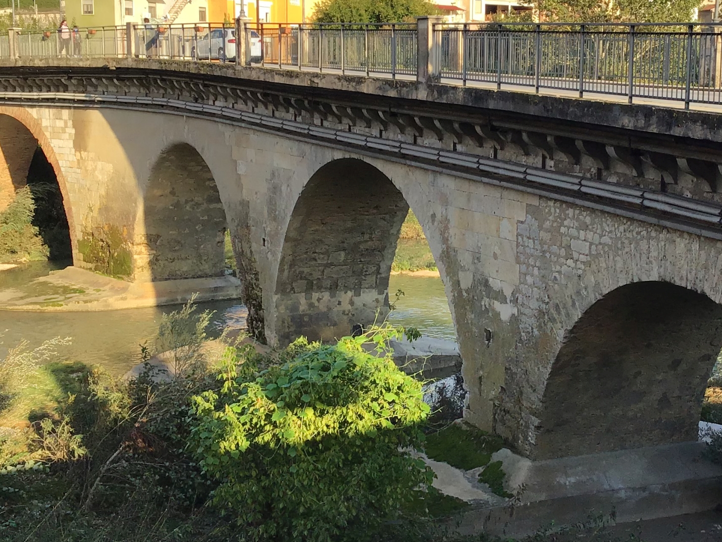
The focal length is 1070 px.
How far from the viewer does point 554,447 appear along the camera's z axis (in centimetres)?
1159

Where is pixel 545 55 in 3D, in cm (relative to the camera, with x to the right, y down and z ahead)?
(188, -219, 1080)

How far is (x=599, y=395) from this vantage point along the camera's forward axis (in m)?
11.4

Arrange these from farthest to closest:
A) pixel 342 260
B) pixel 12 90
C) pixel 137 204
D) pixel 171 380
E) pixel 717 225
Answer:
1. pixel 12 90
2. pixel 137 204
3. pixel 342 260
4. pixel 171 380
5. pixel 717 225

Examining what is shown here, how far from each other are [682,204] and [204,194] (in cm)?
1726

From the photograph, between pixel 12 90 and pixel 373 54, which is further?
pixel 12 90

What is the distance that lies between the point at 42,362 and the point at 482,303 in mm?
10101

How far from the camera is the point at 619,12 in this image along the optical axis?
42.0 metres

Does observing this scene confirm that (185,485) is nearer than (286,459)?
No

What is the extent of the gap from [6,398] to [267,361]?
498 centimetres

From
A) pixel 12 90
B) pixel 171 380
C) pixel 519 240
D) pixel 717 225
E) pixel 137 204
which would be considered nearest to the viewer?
pixel 717 225

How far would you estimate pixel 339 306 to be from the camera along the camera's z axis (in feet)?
62.9

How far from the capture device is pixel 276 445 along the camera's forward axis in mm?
8584

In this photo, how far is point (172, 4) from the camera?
144ft

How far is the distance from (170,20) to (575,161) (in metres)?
33.6

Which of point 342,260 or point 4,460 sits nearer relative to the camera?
point 4,460

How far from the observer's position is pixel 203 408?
357 inches

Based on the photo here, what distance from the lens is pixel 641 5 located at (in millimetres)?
41435

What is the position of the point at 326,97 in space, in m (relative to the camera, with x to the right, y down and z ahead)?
(-0.48, -2.43, 15.07)

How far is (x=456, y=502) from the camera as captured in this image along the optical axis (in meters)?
11.2

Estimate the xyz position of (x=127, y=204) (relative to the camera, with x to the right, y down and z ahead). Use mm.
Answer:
(-5197, -1496, 24563)

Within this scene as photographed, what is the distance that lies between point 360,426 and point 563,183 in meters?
3.28

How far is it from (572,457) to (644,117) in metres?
4.52
